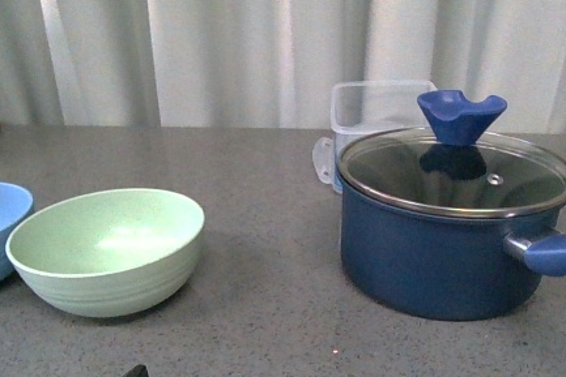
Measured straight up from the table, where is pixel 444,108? 13.1 centimeters.
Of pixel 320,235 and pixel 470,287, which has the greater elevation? Pixel 470,287.
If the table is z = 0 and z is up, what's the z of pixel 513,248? 6.7 centimeters.
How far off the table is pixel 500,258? 5.5 centimeters.
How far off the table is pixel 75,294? 4.1 centimeters.
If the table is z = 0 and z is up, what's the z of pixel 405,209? 8.5 centimeters.
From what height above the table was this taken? 22.5 centimeters.
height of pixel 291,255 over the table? 0.0 centimeters.
